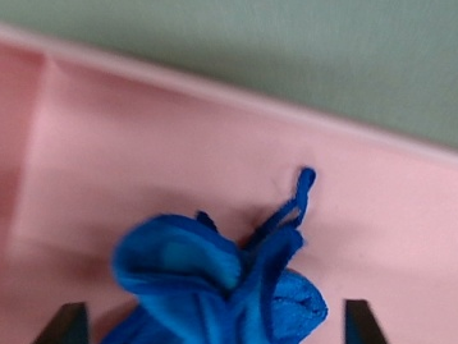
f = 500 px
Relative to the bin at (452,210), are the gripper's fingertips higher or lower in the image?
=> Lower
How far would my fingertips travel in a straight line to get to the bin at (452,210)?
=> Approximately 5.6 in
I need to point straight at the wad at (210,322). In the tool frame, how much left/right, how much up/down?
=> Left by 0.2 in, down by 0.8 in
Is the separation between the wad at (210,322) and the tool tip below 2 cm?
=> No
